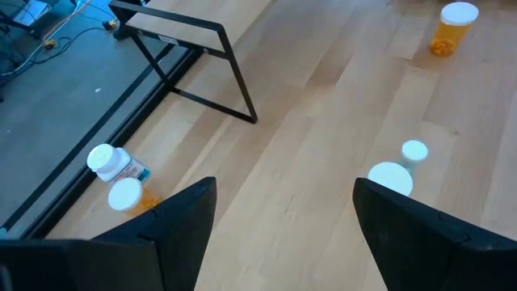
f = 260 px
the white cap @ (460, 12) distance along gripper axis: 325 mm
the white bottle @ (110, 162) distance along gripper axis: 232 mm
the white cap @ (460, 12) lateral position vs fingertips: 280 mm to the right
